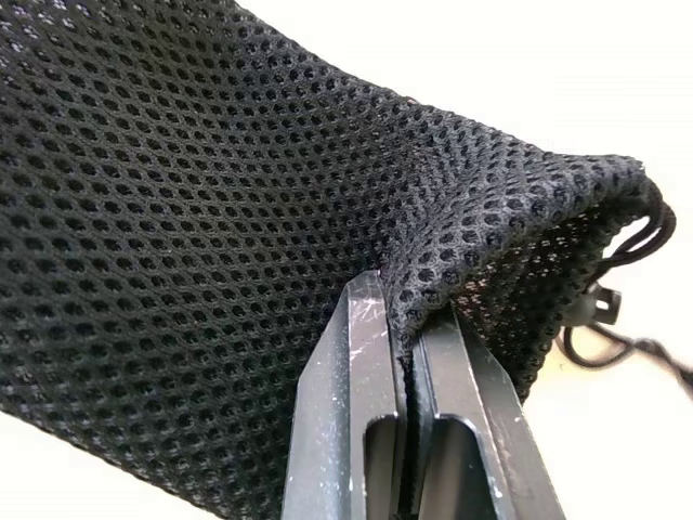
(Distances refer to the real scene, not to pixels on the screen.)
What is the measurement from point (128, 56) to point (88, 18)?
1.0cm

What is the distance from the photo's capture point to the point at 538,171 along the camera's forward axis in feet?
0.244

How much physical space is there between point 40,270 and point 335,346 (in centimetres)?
5.1

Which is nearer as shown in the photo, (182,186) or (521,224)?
(521,224)

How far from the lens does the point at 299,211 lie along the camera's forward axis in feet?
0.345

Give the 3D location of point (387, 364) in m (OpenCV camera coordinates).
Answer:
(0.006, 0.015, 0.062)

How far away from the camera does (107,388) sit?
0.069 metres

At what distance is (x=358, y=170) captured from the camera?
110mm

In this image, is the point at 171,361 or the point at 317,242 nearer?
the point at 171,361

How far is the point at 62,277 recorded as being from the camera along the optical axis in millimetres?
71

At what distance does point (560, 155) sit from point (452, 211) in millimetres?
23

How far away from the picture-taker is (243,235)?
0.095 metres

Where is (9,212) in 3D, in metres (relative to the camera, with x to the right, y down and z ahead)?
(-0.057, -0.008, 0.071)

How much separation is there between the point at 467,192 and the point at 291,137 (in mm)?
50

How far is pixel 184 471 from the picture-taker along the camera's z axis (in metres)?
0.071

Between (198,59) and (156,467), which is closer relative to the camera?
(156,467)

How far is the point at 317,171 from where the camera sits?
10.9 centimetres

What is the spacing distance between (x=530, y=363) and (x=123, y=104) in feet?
0.345

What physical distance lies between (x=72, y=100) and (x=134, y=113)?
0.039 feet

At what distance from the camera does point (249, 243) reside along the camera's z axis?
97 millimetres

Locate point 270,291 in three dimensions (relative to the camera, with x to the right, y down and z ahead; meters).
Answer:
(-0.017, 0.007, 0.092)
